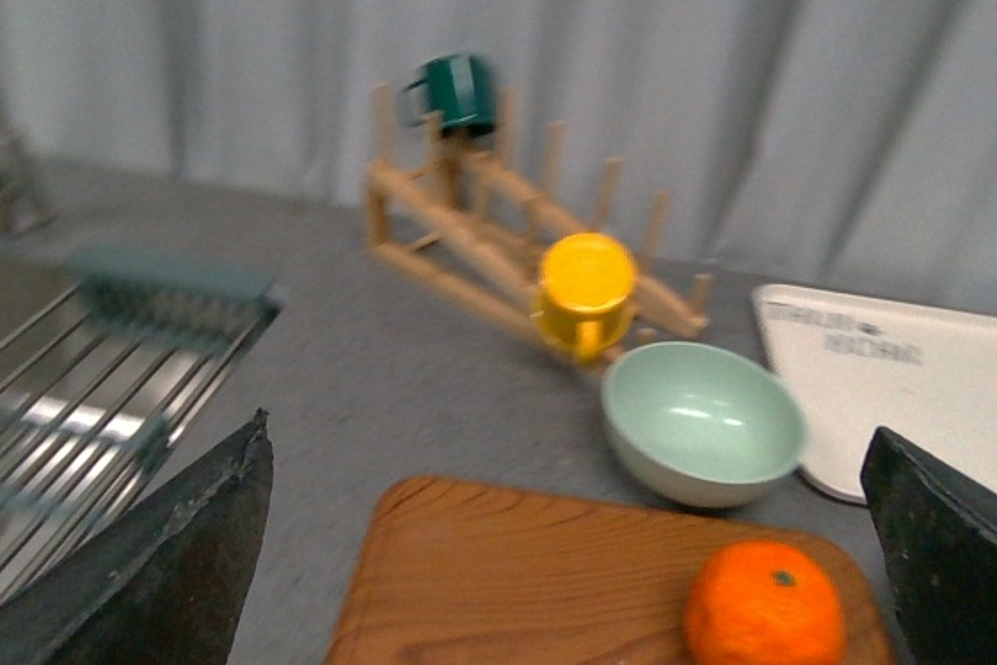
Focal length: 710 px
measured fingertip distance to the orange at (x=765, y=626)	292 mm
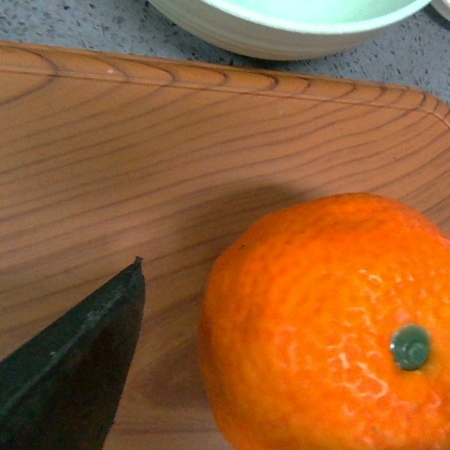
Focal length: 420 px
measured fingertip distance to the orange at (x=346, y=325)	24 mm
